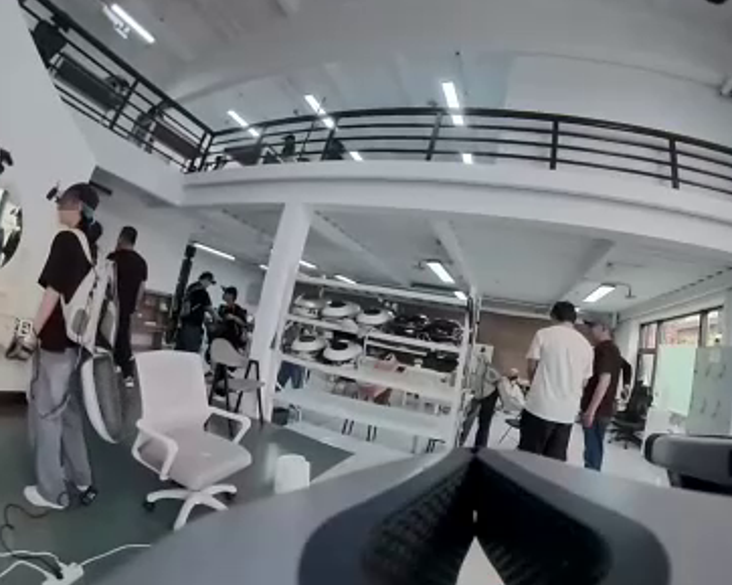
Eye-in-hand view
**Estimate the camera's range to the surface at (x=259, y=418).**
~311 centimetres

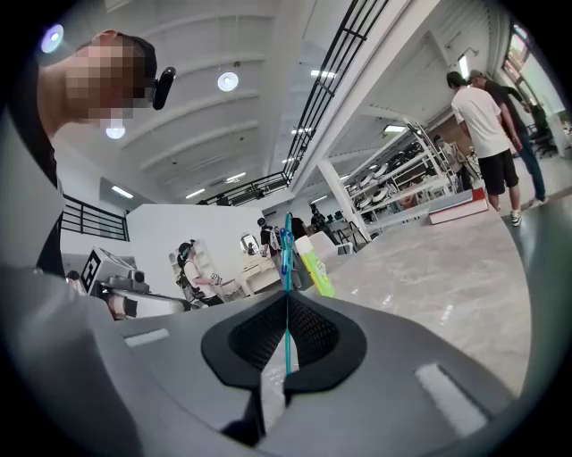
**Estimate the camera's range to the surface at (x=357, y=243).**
~314 centimetres

